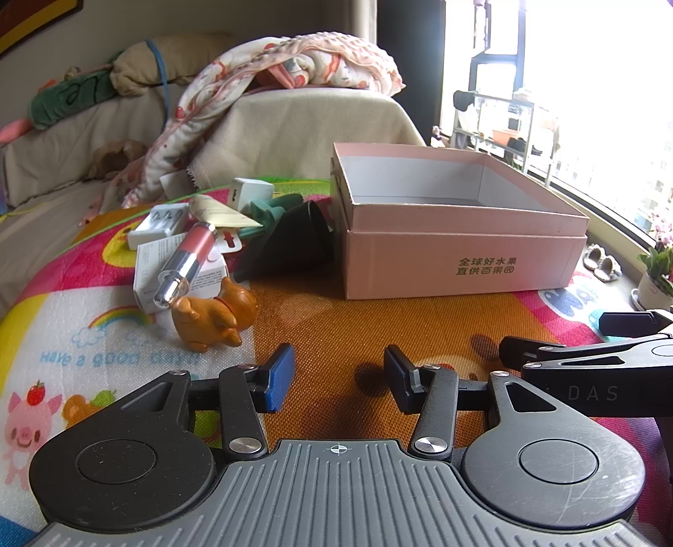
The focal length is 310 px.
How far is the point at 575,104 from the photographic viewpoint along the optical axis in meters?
1.539

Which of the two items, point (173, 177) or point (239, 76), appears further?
point (173, 177)

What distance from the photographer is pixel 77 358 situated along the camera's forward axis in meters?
0.146

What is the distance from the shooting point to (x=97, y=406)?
0.125 m

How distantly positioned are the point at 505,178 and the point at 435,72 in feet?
2.762

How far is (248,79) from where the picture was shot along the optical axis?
1.300ft

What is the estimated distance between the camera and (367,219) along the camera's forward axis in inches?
7.15

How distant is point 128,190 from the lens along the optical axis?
0.558 meters

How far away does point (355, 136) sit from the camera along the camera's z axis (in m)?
0.430

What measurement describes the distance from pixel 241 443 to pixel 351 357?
0.376ft

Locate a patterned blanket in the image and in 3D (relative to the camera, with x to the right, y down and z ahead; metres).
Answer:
(294, 63), at (-0.064, -0.320, 0.387)

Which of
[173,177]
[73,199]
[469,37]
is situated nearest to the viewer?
[173,177]

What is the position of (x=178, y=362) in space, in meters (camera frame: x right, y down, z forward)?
(-0.092, 0.049, 0.162)

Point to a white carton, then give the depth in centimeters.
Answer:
[148,274], 19.0 centimeters

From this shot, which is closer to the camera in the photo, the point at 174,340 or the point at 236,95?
the point at 174,340

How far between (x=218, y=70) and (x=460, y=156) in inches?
16.57

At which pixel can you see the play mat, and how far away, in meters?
(358, 319), 0.198 meters

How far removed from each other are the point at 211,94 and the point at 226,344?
45.3 centimetres

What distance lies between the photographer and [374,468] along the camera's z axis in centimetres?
5.4

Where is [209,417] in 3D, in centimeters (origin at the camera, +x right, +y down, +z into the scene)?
(-6.2, 6.7, 13.2)
